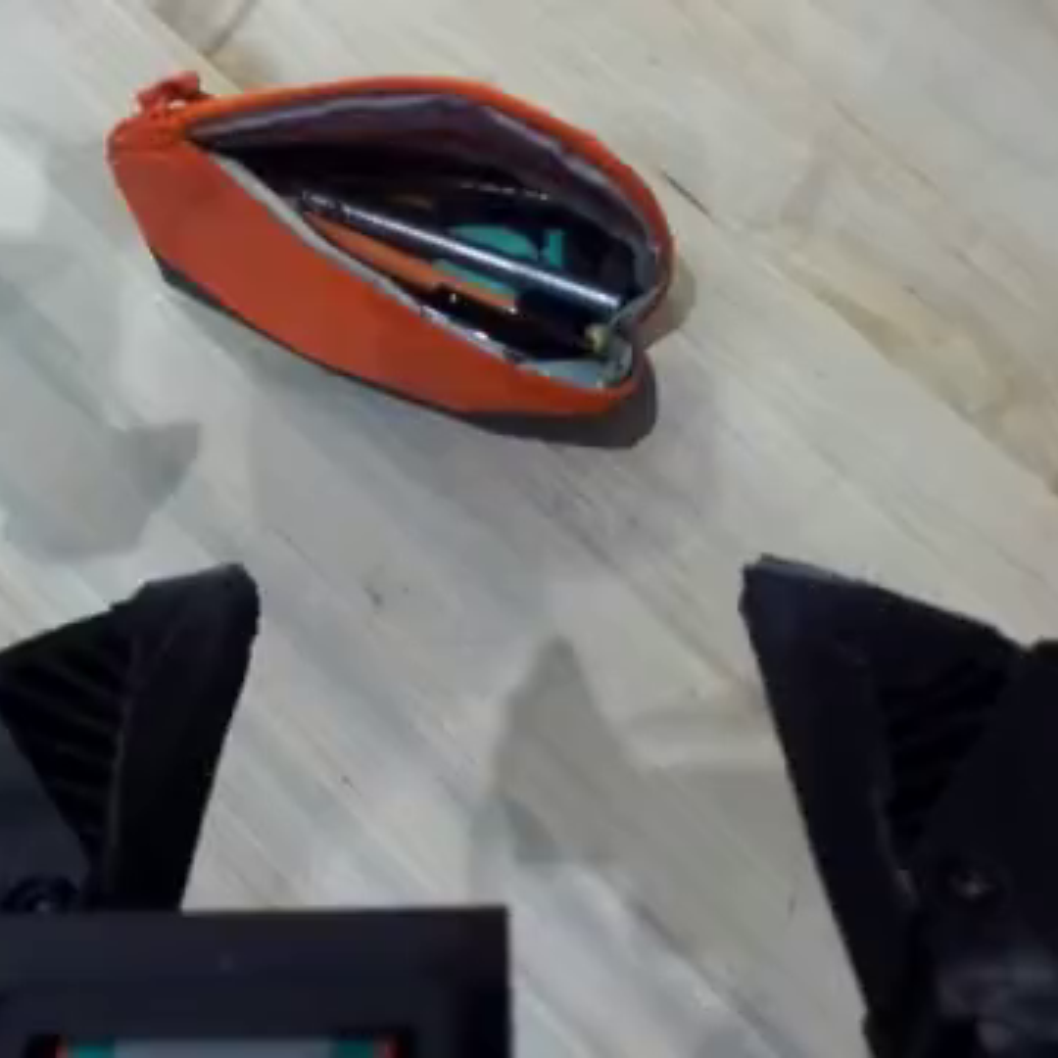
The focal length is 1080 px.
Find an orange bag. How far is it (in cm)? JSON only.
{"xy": [280, 265], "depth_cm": 39.7}
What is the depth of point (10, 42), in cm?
51.3
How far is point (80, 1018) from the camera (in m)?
0.092
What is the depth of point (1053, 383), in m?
0.407
